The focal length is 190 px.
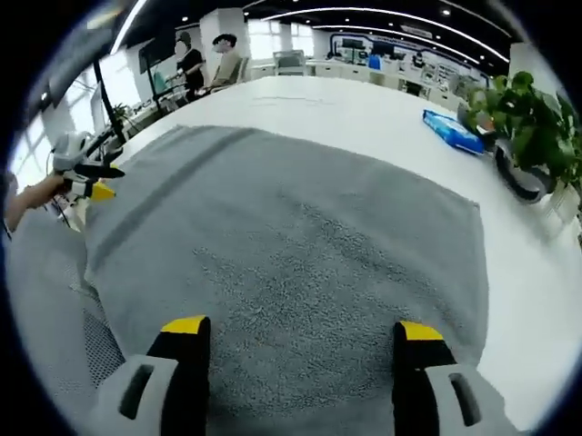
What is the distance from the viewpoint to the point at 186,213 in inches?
7.33

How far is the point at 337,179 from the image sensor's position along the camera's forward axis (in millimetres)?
208

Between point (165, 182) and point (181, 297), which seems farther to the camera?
point (165, 182)

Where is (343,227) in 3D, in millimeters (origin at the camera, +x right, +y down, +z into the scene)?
(39, -4, 166)

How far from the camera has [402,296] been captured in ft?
0.408

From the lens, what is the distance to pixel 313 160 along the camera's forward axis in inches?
9.21

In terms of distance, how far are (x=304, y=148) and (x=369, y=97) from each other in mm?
461

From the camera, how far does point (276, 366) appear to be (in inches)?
3.94

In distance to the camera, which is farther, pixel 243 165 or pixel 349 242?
pixel 243 165

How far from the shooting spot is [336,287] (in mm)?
133

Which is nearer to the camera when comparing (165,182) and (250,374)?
(250,374)

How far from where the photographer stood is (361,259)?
0.146 meters

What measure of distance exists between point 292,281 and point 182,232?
0.124 meters

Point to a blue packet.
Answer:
(452, 132)

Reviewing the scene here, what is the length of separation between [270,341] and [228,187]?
0.170m

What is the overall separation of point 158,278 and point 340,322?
0.523 ft

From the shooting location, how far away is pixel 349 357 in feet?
0.333

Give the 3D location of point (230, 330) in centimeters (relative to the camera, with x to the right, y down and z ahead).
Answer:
(-4.8, 6.8, 11.5)

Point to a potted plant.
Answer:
(527, 118)
